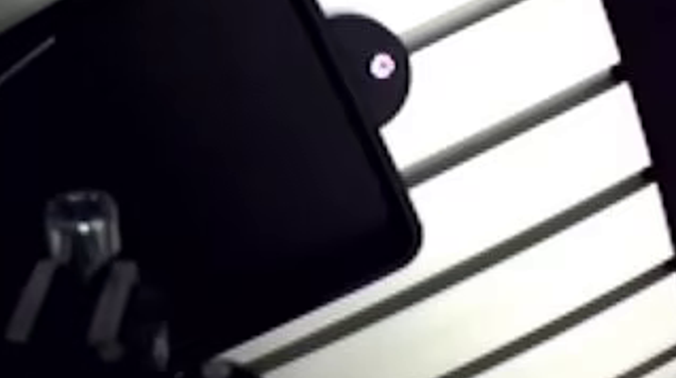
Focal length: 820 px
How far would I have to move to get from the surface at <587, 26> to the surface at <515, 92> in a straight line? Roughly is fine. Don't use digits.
Four centimetres
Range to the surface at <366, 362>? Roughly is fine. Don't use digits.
Thirty-five centimetres
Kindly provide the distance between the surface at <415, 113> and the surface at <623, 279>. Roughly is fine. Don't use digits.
Thirteen centimetres
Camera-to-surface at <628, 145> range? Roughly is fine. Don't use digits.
Thirty-four centimetres
